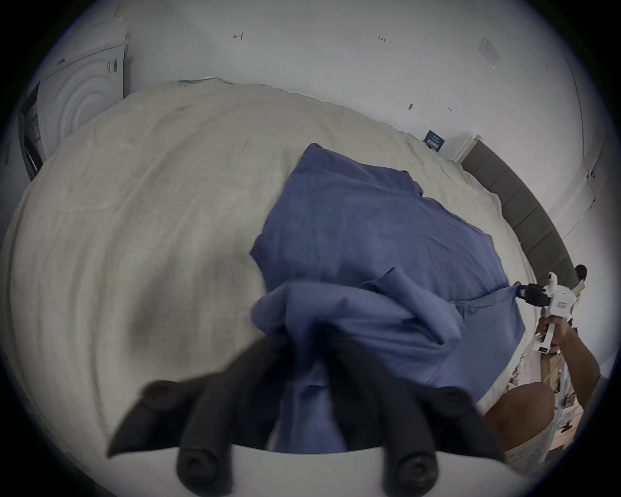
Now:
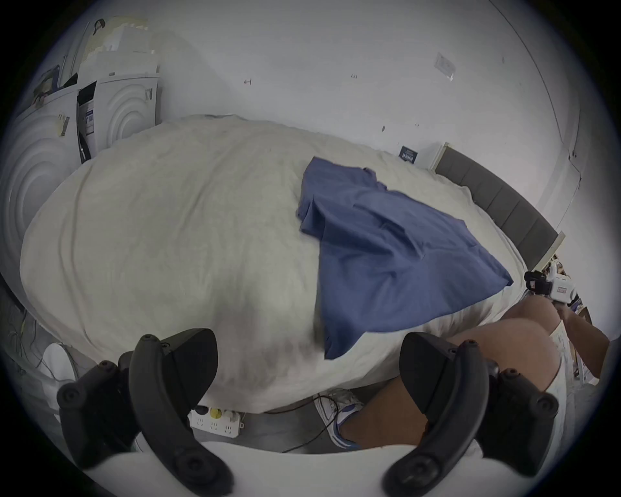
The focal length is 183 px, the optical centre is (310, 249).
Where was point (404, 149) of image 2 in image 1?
[430, 133]
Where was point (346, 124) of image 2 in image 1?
[365, 95]
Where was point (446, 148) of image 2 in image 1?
[478, 141]
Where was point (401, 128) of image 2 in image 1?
[431, 109]
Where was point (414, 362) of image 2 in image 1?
on the gripper
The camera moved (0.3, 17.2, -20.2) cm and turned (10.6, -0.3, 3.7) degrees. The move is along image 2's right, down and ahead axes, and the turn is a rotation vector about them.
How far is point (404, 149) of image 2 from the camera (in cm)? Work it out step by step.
In image 1: (430, 133)
Lens distortion: too large to triangulate
Depth ≈ 121.3 cm
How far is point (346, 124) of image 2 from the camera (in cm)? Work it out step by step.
In image 1: (365, 95)
Lens distortion: too large to triangulate
Depth ≈ 105.5 cm
